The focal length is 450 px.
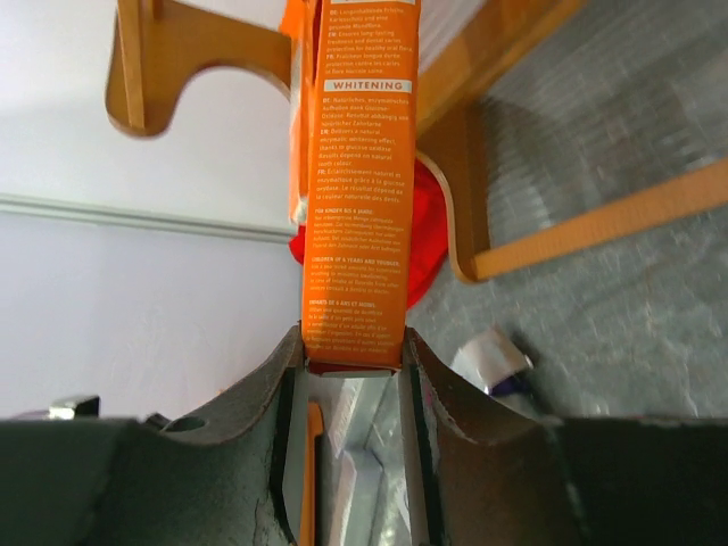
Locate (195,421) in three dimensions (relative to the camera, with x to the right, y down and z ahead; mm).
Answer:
(-27, 24, 73)

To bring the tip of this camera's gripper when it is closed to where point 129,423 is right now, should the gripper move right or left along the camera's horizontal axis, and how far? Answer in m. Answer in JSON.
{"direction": "left", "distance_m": 0.016}

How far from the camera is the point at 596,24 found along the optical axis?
30.7 centimetres

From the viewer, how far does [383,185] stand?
129mm

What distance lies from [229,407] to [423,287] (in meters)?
0.412

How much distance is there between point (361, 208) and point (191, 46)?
0.265 m

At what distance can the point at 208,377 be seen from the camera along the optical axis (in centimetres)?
92.9

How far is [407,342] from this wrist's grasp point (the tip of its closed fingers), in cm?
2.9

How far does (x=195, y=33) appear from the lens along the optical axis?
317 mm

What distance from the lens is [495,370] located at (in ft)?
1.090

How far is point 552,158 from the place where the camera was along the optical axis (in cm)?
33.8

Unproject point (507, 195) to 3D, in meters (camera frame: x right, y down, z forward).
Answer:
(0.124, -0.067, 0.379)

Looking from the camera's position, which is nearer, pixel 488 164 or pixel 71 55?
pixel 488 164

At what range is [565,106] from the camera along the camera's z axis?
1.079 ft

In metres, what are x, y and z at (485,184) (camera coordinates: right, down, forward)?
(0.111, -0.081, 0.402)

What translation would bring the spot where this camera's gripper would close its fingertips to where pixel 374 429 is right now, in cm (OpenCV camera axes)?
(1.9, 18.2, 43.1)

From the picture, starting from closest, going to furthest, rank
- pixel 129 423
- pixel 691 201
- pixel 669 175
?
1. pixel 129 423
2. pixel 691 201
3. pixel 669 175

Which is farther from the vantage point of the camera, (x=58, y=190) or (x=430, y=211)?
(x=58, y=190)

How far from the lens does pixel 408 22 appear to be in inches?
5.31

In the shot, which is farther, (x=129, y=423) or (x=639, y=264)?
(x=639, y=264)

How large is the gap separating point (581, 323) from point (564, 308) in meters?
0.018

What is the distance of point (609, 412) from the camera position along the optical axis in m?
0.280

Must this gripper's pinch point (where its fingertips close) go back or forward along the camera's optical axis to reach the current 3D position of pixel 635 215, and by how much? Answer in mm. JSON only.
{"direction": "forward", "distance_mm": 101}

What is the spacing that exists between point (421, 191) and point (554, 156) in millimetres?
146

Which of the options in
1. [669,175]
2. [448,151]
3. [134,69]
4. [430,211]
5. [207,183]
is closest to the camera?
[669,175]

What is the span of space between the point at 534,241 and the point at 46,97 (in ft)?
1.952

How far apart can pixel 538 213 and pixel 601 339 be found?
0.108 metres
